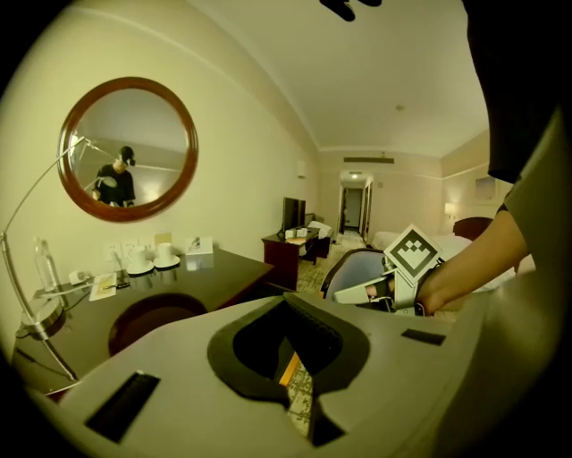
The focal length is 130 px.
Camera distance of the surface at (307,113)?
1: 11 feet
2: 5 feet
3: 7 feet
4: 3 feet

3

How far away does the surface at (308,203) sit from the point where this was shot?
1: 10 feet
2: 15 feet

1

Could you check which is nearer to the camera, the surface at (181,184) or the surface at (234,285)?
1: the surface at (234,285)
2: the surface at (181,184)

1

